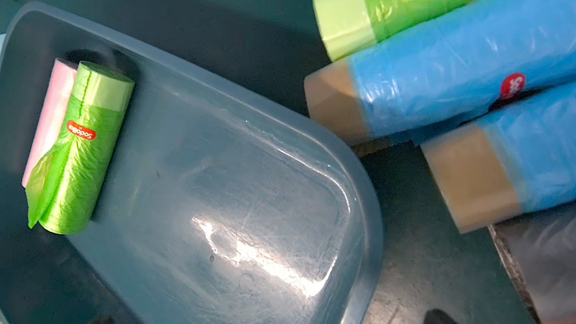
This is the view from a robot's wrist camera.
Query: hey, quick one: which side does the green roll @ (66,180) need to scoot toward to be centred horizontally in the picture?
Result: right
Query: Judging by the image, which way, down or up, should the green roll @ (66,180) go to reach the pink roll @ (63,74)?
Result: up
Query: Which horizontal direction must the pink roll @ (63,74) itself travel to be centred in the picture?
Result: right
